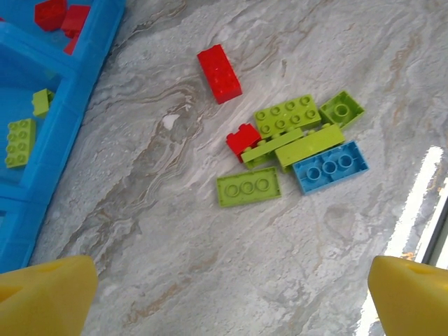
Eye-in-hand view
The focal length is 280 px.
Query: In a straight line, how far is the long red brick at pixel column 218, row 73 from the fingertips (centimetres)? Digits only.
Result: 26.3
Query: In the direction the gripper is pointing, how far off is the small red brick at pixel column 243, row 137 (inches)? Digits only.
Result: 7.6
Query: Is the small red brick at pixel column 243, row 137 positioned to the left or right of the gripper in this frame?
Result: right
